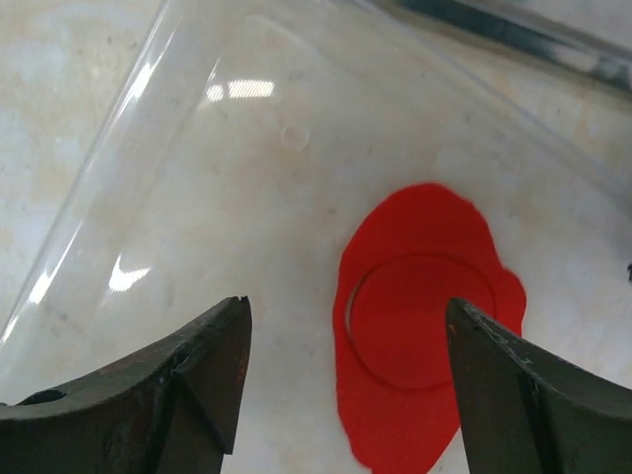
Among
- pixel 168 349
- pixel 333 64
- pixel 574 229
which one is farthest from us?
pixel 574 229

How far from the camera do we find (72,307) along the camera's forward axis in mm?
192

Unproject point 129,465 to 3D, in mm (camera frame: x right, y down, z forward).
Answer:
(-29, 36, 75)

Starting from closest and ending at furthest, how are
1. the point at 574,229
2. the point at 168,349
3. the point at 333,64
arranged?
the point at 168,349 < the point at 333,64 < the point at 574,229

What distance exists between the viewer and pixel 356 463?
0.217m

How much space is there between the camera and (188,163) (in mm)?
183

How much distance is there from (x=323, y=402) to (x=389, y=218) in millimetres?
88

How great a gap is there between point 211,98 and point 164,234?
55 mm

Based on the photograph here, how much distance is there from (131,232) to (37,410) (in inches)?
4.96

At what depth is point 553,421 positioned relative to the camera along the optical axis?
6.9 cm

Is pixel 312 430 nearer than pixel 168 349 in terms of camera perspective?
No

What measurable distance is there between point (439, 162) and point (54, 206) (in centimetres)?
15.1

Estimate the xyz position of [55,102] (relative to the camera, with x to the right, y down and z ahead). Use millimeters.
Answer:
(-93, -48, 176)

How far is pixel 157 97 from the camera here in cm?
17.8

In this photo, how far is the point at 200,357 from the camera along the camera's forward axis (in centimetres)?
10.7

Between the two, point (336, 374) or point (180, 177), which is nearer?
point (180, 177)

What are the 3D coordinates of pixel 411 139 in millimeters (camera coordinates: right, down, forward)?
(39, -40, 188)

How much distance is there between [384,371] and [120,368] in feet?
0.436

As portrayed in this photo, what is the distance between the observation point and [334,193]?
19.0 centimetres

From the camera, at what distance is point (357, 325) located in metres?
0.200

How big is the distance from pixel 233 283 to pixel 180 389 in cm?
10.0

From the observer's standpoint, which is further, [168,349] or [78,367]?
[78,367]

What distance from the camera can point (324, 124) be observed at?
0.604ft
